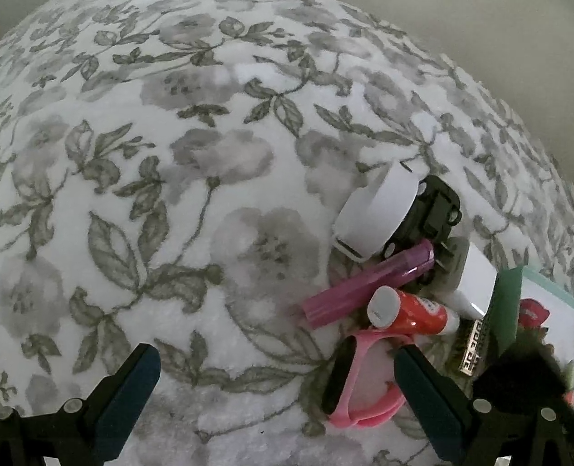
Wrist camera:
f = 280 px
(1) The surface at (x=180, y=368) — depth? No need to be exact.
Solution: Estimated at 123 mm.
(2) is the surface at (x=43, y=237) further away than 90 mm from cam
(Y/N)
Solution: Y
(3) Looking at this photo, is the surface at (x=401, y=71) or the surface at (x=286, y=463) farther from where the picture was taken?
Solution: The surface at (x=401, y=71) is more distant.
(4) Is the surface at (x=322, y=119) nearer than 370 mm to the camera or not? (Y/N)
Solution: Y
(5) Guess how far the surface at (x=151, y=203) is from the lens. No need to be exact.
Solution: Roughly 149 mm from the viewpoint.
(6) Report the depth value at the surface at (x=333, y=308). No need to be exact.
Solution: 134 mm, roughly.
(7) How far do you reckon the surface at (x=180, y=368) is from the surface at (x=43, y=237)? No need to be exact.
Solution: About 123 mm apart.
